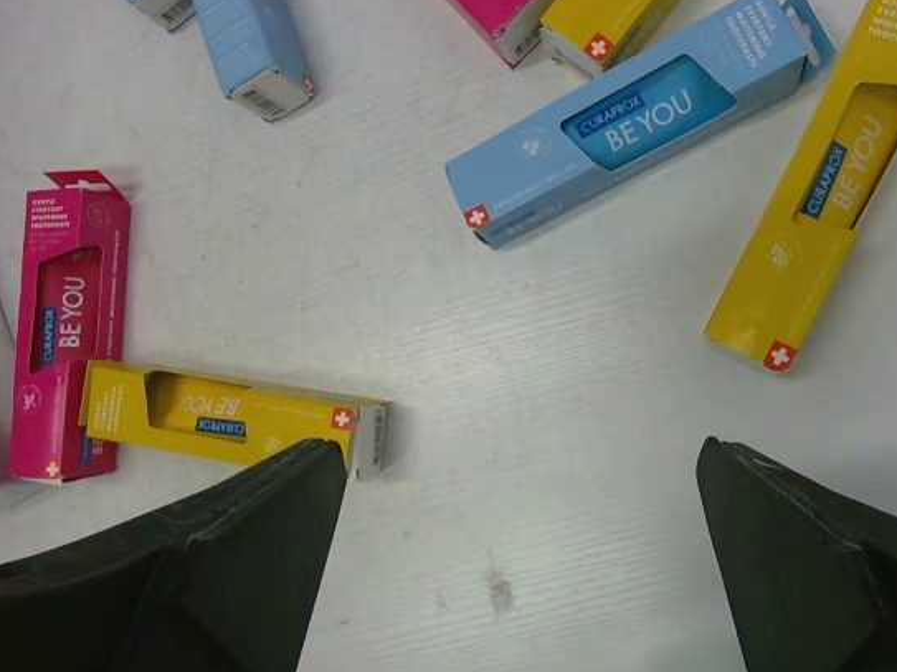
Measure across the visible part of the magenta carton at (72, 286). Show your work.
True size ≈ 17.3 cm
Edge pixels: (61, 480), (80, 170)
Apparent size = √((80 − 61)² + (480 − 170)²) = 311 px
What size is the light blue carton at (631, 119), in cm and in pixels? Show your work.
True size ≈ 17.1 cm
Edge pixels: (463, 213), (816, 18)
Apparent size = √((816 − 463)² + (213 − 18)²) = 403 px
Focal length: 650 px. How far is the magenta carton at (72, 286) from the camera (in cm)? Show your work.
Depth = focal length × true size / apparent size = 650 × 17.3 / 311 = 36.2 cm
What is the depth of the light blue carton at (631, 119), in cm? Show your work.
Depth = focal length × true size / apparent size = 650 × 17.1 / 403 = 27.6 cm
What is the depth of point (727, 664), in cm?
28.7
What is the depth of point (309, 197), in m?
0.352
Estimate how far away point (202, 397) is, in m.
0.337
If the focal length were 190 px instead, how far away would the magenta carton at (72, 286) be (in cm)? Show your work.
Depth = focal length × true size / apparent size = 190 × 17.3 / 311 = 10.6 cm
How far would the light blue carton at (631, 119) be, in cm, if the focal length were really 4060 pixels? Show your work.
Depth = focal length × true size / apparent size = 4060 × 17.1 / 403 = 172.3 cm
